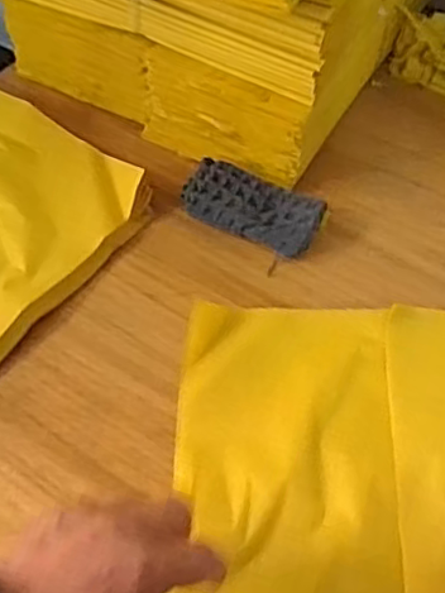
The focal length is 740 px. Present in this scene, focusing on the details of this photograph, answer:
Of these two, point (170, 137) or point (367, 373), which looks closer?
point (367, 373)

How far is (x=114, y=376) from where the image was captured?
0.52 metres

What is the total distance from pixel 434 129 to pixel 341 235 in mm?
153

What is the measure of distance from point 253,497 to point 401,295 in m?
0.19

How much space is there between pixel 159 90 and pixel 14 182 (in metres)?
0.14

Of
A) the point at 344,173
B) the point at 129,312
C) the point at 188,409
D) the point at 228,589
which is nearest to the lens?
the point at 228,589

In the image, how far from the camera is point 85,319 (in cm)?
54.2

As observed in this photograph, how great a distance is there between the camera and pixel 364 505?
0.45m

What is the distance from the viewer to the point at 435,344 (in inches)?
19.91

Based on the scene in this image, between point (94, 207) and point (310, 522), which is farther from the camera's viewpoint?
point (94, 207)

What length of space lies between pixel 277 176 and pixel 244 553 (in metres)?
0.29

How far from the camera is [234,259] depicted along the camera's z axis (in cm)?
57.0

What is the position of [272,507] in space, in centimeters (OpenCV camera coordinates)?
(3.1, 12.7, 45.1)

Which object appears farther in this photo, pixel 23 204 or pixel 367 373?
pixel 23 204

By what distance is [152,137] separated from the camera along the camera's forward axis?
24.94 inches

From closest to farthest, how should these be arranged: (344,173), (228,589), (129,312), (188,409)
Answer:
(228,589) < (188,409) < (129,312) < (344,173)

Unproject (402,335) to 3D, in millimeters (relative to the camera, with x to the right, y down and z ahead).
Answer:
(126, 27, 509)

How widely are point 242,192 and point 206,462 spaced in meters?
0.21

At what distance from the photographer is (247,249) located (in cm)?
57.2

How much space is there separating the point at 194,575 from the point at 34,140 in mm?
402

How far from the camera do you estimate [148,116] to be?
0.63m

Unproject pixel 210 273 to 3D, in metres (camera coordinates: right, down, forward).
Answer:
(-0.008, -0.018, 0.566)

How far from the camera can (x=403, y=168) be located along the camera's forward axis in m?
0.62
